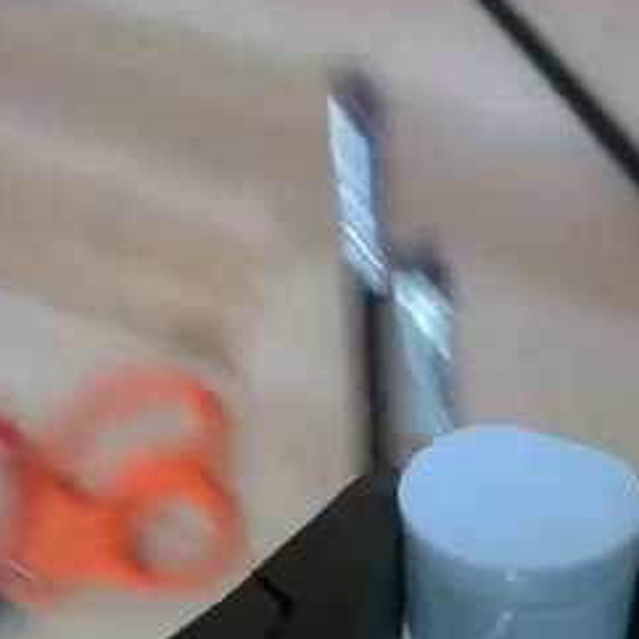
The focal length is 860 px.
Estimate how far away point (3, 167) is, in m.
0.245
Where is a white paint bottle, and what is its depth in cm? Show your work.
Pixel: (524, 505)
Opposite edges: (407, 560), (631, 594)
Apparent size = √((631 - 407)² + (594 - 560)²) = 227 px
Actual size ≈ 2.4 cm
Depth = focal length · actual size / apparent size = 860 · 2.4 / 227 = 9.1 cm
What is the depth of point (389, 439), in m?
0.223
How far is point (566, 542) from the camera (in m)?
0.086
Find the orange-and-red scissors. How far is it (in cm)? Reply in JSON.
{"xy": [67, 547], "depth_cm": 24.1}
